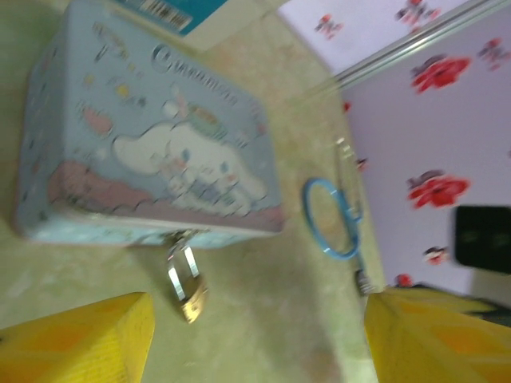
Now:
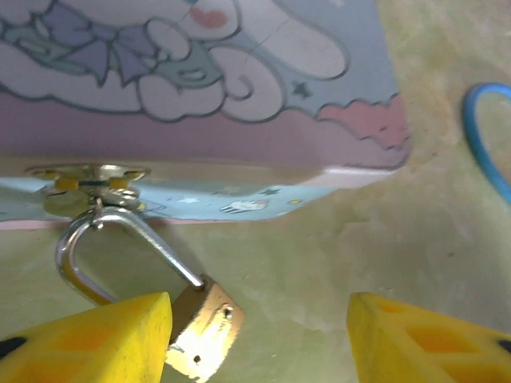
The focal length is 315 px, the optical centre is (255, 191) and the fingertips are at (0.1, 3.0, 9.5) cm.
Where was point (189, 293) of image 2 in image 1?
[191, 279]
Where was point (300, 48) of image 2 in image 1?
[254, 186]
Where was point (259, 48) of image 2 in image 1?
[243, 188]
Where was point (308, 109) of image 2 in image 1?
[256, 211]
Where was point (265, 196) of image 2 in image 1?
[228, 239]
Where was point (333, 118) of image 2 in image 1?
[262, 213]
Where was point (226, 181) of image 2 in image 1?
[227, 234]
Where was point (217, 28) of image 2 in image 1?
[232, 181]
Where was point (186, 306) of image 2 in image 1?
[190, 286]
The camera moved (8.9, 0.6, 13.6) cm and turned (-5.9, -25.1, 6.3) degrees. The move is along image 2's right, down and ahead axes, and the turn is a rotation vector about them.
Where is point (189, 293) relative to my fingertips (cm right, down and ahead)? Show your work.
In image 1: (191, 279)
Lens distortion: small
With the camera's turn undone = (191, 279) rotated by (5.9, 25.1, -6.3) degrees = (339, 244)
Parallax in x = 339 - 189 = 150 px
Pixels from centre = 339 - 255 = 84 px
Depth = (focal length × move right - pixels from centre × move ahead) / parallax = (315 × 8.9 - 84 × 13.6) / 150 = (2803.5 - 1142.4) / 150 = 1661.1 / 150 = 11.1 cm
Right of the camera = (x - centre x) × depth / focal length = (189 - 255) × 11.1 / 315 = -2.3 cm
Down from the camera = (y - centre y) × depth / focal length = (293 - 191) × 11.1 / 315 = 3.6 cm
Offset = (right, down, depth) - fingertips = (-2.3, 3.6, 11.1) - (0.1, 3.0, 9.5) = (-2.4, 0.6, 1.6) cm
Between the fingers? maybe
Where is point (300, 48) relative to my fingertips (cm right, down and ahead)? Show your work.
In image 1: (254, 186)
Lens distortion: small
With the camera's turn undone = (254, 186) rotated by (5.9, 25.1, -6.3) degrees = (399, 143)
Parallax in x = 399 - 300 = 99 px
Pixels from centre = 399 - 255 = 144 px
Depth = (focal length × move right - pixels from centre × move ahead) / parallax = (315 × 8.9 - 144 × 13.6) / 99 = (2803.5 - 1958.4) / 99 = 845.1 / 99 = 8.5 cm
Right of the camera = (x - centre x) × depth / focal length = (300 - 255) × 8.5 / 315 = 1.2 cm
Down from the camera = (y - centre y) × depth / focal length = (48 - 191) × 8.5 / 315 = -3.9 cm
Offset = (right, down, depth) - fingertips = (1.2, -3.9, 8.5) - (0.1, 3.0, 9.5) = (1.1, -6.9, -1.0) cm
Between the fingers? no
